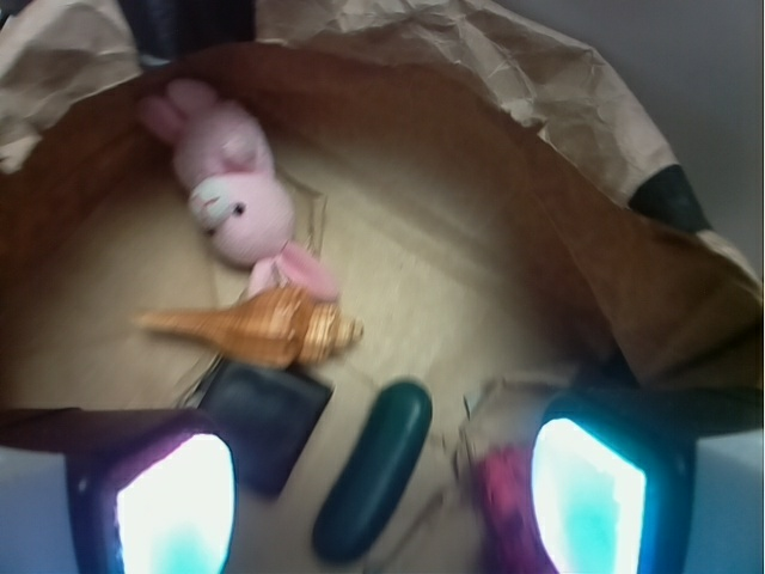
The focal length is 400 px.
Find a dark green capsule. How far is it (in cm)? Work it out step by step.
Pixel: (372, 468)
Edge pixels: (348, 460), (405, 489)
Size in pixels = sqrt((405 - 348)^2 + (489 - 460)^2) = 64 px
True size: about 2.4 cm
Depth = focal length * true size / size in pixels = 400 * 2.4 / 64 = 15.0 cm
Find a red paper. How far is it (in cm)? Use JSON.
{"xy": [499, 499], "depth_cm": 14.0}
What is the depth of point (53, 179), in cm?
15.7
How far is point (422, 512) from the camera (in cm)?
16.6
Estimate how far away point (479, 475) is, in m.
0.153
